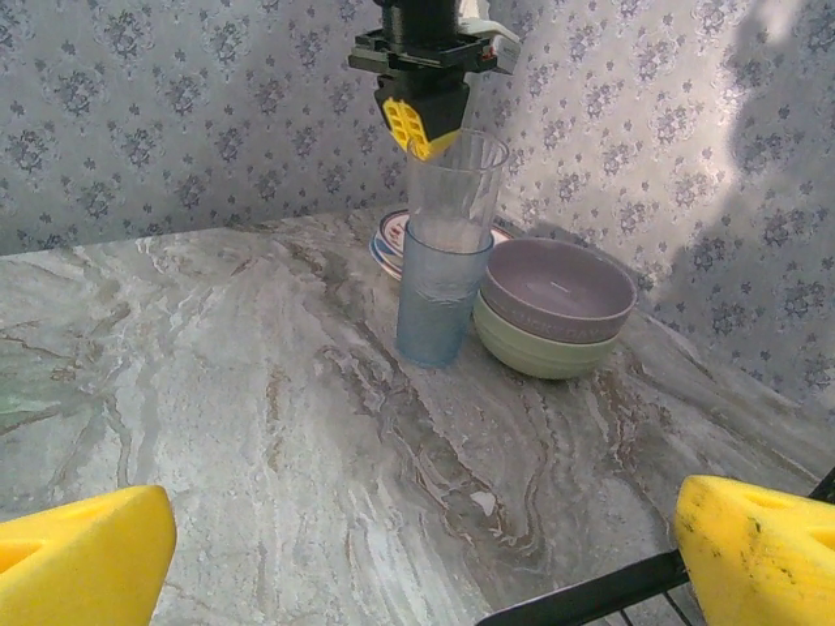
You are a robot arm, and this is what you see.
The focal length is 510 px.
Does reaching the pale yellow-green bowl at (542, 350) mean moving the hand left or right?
Right
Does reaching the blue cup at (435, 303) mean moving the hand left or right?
Right
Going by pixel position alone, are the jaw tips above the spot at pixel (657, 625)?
Yes
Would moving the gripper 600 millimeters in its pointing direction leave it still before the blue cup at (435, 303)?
No
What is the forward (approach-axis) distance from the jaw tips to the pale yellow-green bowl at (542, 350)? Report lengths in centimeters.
34.9 centimeters
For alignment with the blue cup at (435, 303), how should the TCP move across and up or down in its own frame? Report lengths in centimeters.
1.5 centimeters right / 12.2 centimeters down
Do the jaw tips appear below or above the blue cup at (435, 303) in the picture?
Below
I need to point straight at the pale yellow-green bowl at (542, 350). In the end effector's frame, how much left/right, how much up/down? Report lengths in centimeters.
11.6 centimeters right / 16.3 centimeters down
